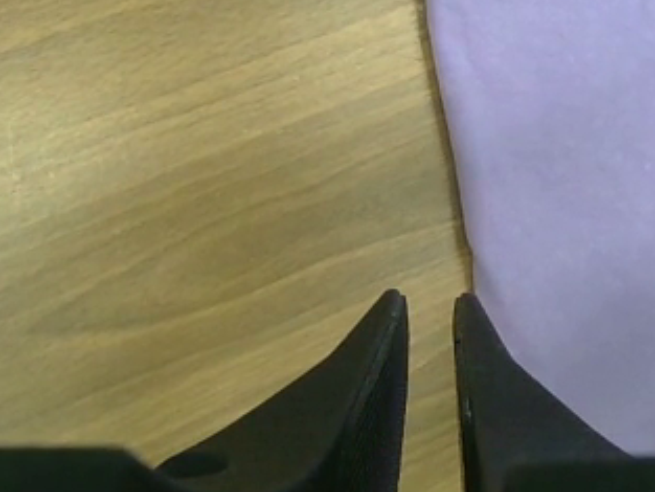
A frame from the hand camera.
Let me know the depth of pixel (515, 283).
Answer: 28.8 cm
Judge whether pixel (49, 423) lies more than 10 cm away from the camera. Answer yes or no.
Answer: yes
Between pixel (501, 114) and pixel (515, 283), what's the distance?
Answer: 6.1 cm
